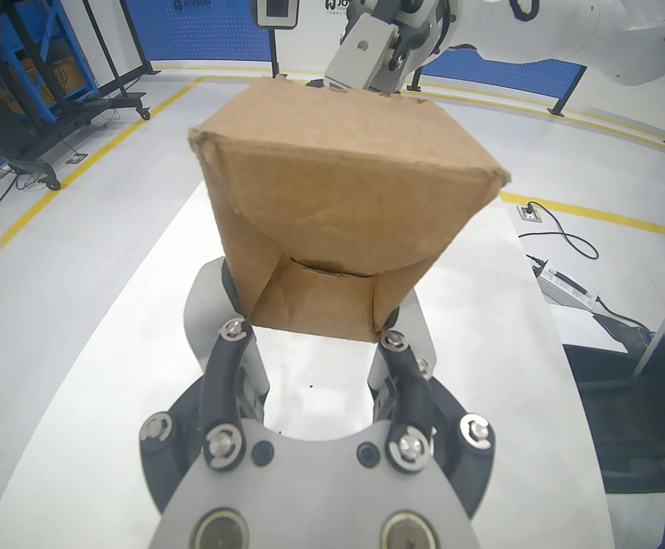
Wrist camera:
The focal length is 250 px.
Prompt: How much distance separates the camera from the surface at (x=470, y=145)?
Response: The depth is 66 millimetres.

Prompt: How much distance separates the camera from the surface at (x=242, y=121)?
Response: The depth is 62 millimetres.

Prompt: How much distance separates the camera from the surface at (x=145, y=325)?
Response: The depth is 297 millimetres.

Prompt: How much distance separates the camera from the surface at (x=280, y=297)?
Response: The depth is 101 millimetres.

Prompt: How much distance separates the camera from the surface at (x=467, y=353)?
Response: The depth is 302 millimetres.

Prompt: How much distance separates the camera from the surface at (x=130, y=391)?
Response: The depth is 253 millimetres.

